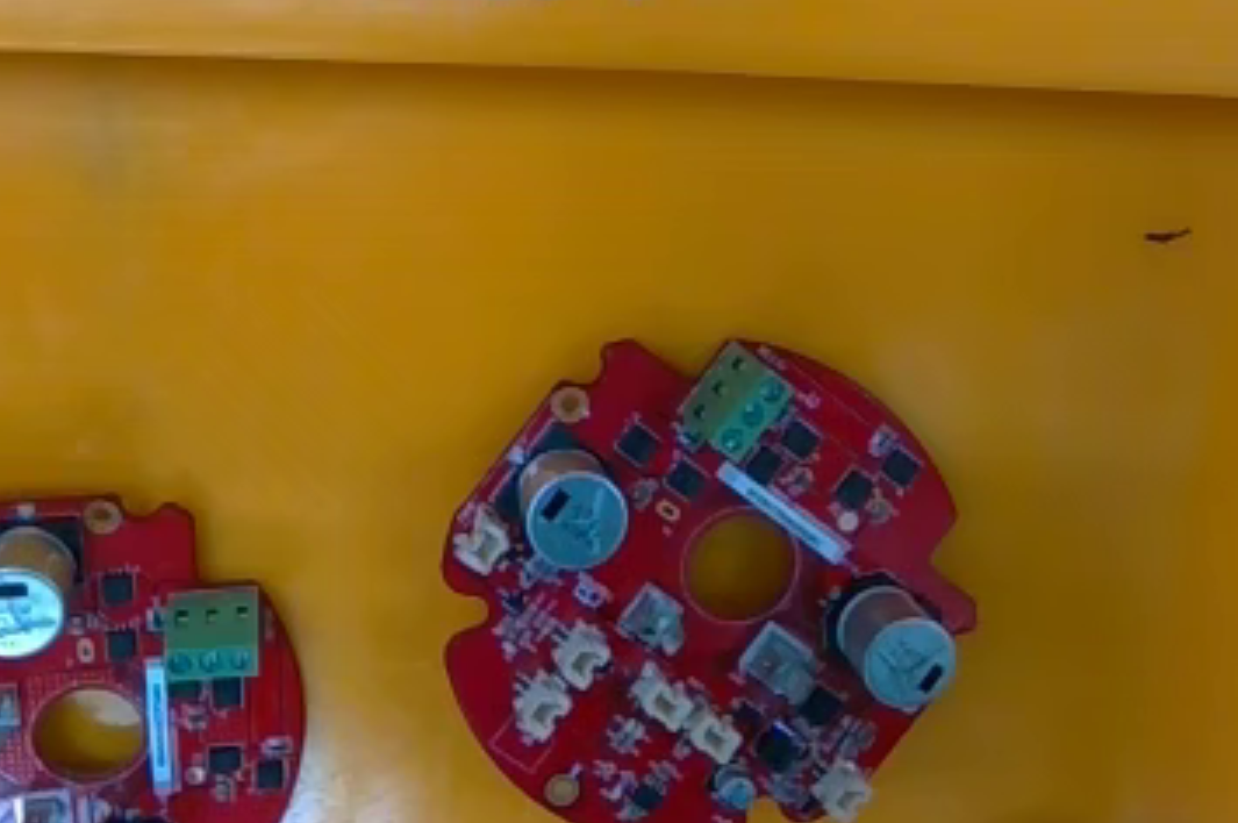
1. Before I do anything, I need to know how wide the green block seen at (204,629) is. A rough figure will do.
About 16 mm.
2. What is the depth value of the green block seen at (204,629)? A rough figure will do.
About 233 mm.
